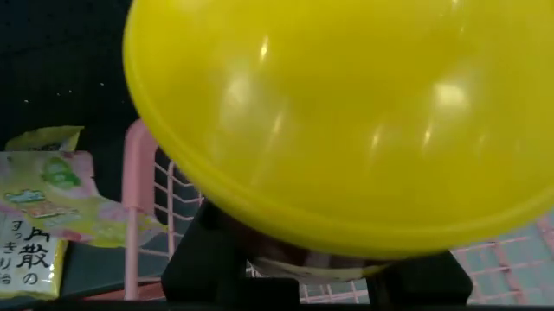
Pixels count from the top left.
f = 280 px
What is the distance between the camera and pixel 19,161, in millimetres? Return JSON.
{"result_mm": 279}

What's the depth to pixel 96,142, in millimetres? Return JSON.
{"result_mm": 493}

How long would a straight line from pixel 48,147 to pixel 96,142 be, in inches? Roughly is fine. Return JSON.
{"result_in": 3}

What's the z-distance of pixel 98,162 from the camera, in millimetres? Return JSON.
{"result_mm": 477}

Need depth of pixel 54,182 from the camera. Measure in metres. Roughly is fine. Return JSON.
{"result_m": 0.28}

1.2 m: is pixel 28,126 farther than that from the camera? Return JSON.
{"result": false}

